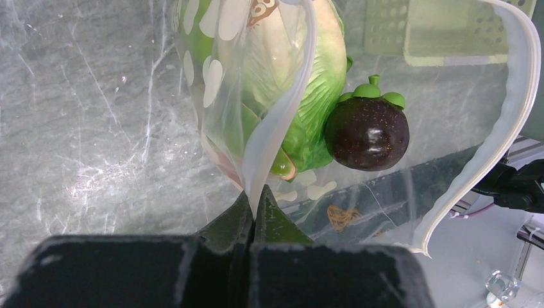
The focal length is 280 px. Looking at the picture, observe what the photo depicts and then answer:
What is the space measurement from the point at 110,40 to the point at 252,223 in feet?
0.89

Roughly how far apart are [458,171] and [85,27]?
2.072 feet

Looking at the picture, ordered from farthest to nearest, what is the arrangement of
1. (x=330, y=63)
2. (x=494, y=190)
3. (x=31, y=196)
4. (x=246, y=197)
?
(x=494, y=190)
(x=31, y=196)
(x=330, y=63)
(x=246, y=197)

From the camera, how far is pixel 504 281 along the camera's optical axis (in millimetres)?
727

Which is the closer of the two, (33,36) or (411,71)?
(33,36)

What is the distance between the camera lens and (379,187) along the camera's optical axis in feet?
1.55

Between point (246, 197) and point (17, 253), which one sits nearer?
point (246, 197)

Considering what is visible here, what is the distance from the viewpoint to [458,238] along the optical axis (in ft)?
2.03

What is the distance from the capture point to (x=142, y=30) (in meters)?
0.28

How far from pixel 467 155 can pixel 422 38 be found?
27.2 cm

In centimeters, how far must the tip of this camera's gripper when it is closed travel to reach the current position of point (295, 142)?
6.7

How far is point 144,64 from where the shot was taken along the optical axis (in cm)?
28.8

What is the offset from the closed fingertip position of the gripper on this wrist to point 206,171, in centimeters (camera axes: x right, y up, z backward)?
(-7.5, -0.2, -20.2)

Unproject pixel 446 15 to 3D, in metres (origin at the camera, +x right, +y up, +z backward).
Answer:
(0.260, 0.208, -0.406)

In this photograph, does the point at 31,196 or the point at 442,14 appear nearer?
the point at 31,196

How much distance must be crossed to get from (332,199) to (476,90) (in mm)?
328

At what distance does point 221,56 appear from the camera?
16.9 cm

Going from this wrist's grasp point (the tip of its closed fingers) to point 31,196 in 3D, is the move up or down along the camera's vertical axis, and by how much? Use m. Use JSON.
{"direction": "down", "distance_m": 0.026}

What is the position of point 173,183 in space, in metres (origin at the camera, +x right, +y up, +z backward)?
(-0.120, -0.034, -0.340)

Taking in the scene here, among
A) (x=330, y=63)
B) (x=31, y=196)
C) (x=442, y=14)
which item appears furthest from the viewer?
(x=442, y=14)

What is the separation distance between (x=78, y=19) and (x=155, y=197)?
200 mm

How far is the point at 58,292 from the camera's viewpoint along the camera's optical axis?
30 millimetres

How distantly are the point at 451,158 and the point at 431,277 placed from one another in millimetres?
297

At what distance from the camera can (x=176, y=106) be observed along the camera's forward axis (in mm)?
313

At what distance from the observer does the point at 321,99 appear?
0.20 meters

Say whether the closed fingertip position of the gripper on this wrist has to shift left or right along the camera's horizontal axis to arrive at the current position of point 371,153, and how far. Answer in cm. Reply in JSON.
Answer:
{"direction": "right", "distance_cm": 7.9}

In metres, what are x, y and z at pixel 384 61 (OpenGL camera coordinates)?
(0.163, 0.136, -0.396)
